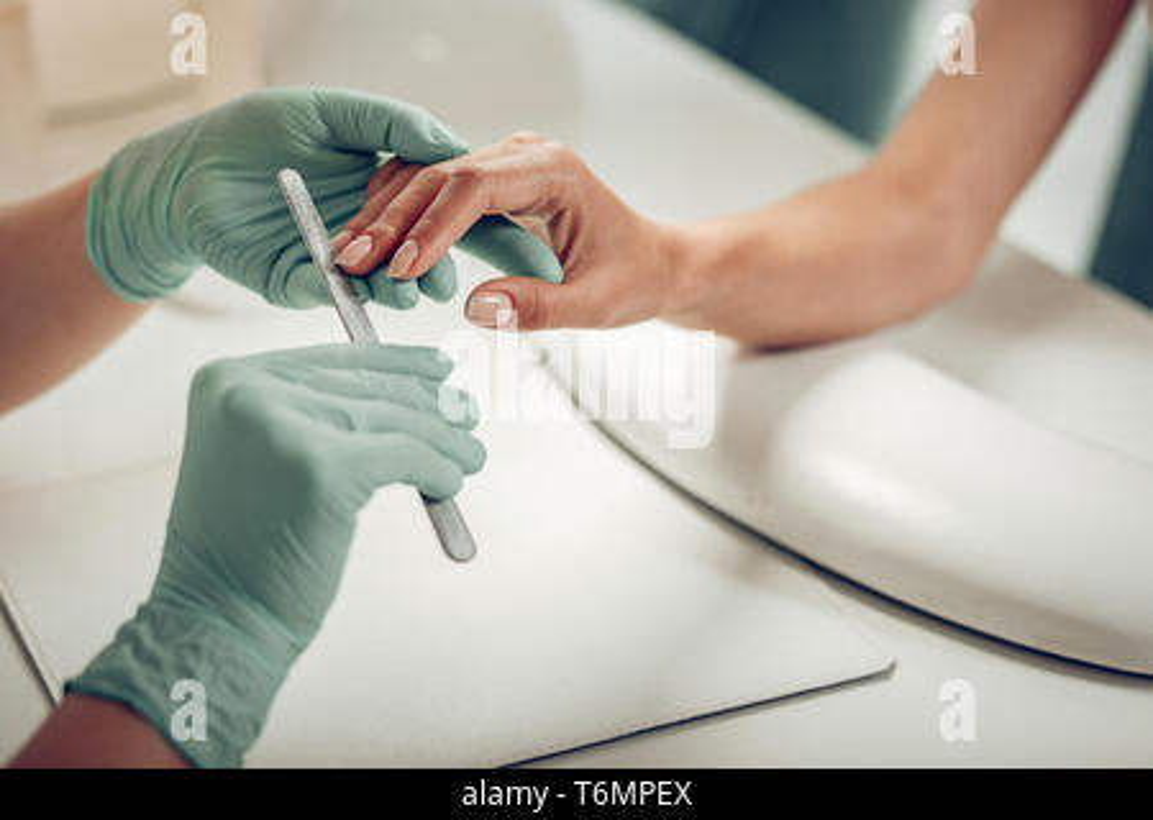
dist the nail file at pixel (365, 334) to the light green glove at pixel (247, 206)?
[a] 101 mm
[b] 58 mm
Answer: a
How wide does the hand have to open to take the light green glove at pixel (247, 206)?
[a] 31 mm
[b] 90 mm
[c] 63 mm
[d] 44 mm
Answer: b
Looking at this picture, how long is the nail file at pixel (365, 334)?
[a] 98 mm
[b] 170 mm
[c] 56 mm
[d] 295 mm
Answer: b
